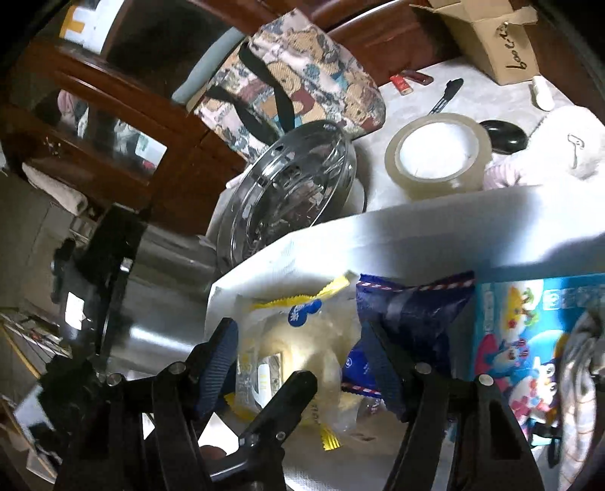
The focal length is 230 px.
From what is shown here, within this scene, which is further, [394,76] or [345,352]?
[394,76]

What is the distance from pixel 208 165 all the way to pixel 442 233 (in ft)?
2.138

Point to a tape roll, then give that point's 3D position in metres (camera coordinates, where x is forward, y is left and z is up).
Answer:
(439, 151), at (0.180, -0.138, 0.110)

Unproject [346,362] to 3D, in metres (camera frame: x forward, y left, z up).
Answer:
(0.127, -0.028, -0.059)

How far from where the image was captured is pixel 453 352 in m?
0.087

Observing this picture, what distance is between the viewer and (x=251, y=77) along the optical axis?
10.09 inches

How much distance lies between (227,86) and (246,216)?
0.215 m

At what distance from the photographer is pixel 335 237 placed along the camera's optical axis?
0.128 meters

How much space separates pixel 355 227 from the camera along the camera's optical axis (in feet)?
0.381

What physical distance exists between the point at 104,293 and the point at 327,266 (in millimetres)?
196

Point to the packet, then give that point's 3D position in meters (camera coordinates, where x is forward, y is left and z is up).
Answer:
[299, 351], at (0.133, 0.000, -0.053)

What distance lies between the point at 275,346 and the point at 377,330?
6.7 cm

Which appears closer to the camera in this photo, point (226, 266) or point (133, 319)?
point (133, 319)

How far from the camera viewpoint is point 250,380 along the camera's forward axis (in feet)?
0.445

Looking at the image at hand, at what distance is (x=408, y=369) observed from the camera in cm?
7.2

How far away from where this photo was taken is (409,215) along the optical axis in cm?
9.4

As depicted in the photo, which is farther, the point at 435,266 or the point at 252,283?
the point at 252,283

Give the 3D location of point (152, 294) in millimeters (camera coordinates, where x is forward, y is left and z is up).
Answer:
(209, 153, -33)

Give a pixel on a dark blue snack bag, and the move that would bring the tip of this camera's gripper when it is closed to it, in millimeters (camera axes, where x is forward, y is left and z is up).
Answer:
(412,306), offset (-21, -57, 14)

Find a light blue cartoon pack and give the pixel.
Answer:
[529,332]

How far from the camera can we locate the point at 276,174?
314 mm
